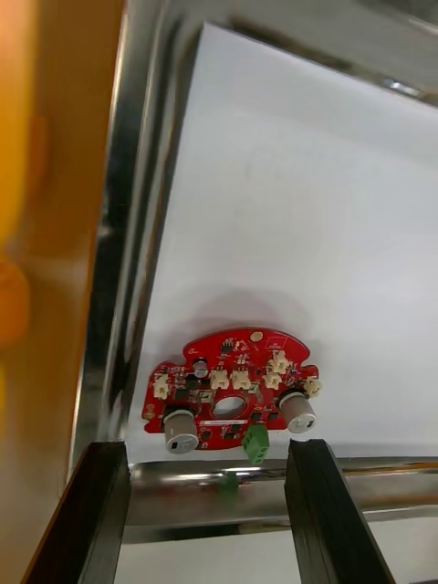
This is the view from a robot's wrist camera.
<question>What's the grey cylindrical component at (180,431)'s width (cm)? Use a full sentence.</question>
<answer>The grey cylindrical component at (180,431) is approximately 1.5 centimeters in width.</answer>
